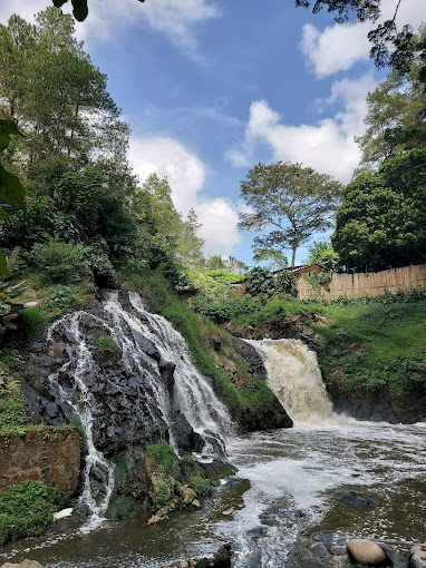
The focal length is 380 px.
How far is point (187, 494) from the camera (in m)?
5.984
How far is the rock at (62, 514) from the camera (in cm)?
525.8
